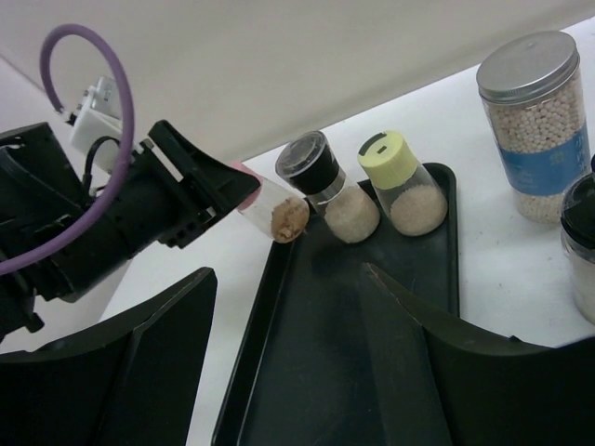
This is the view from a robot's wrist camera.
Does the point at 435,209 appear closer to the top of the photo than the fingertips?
Yes.
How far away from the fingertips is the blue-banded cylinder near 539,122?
21.0 cm.
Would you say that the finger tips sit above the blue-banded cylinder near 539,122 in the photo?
No.
